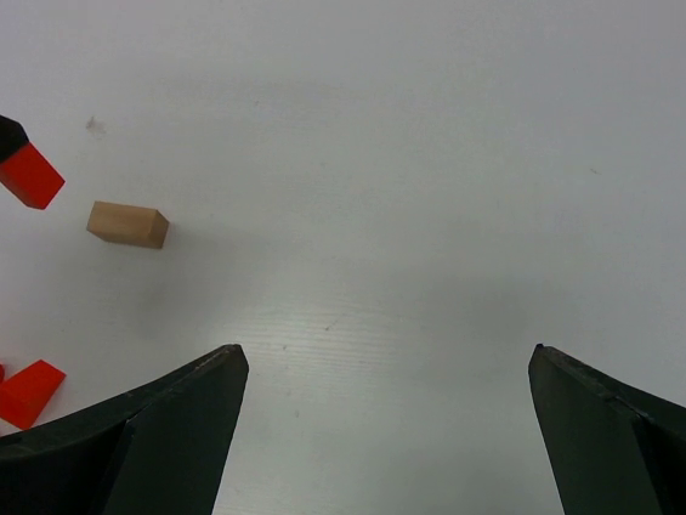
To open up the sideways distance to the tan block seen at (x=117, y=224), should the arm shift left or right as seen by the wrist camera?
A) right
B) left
A) right
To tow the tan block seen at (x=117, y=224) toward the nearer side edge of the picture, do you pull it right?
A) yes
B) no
B) no
